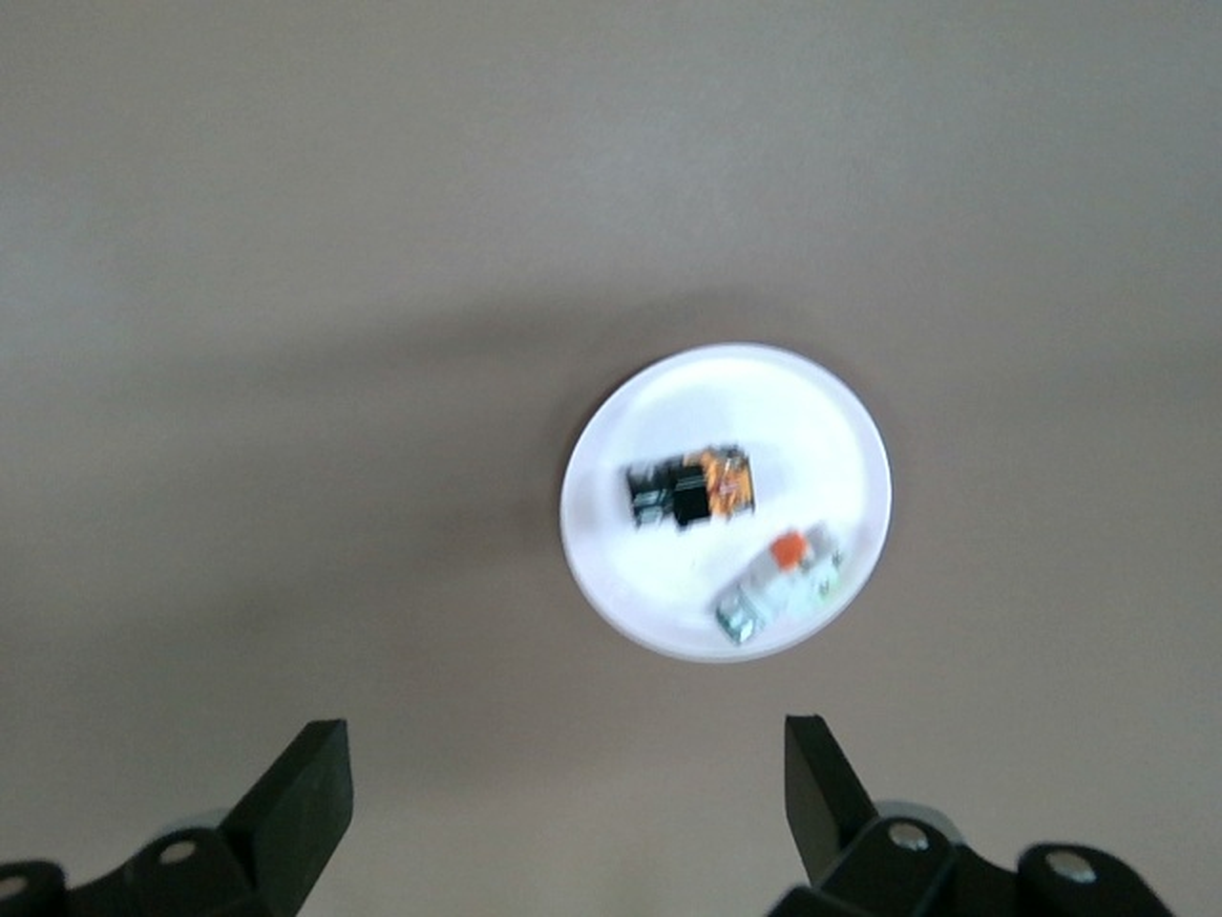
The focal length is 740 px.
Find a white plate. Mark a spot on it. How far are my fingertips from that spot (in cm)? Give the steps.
Where the fingertips would meet: at (566, 730), depth ≈ 16.4 cm
White plate: at (760, 400), depth ≈ 40.8 cm
Forward = object depth - fingertip depth = 40.8 - 16.4 = 24.4 cm
Right of the fingertips ≈ 9.1 cm
Down from the fingertips ≈ -9.4 cm
Straight-line distance = sqrt(forward^2 + right^2 + down^2) = sqrt(24.4^2 + 9.1^2 + (-9.4)^2) = 27.7 cm
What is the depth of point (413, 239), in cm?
38.5
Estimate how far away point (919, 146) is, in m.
0.379
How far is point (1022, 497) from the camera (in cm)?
43.5
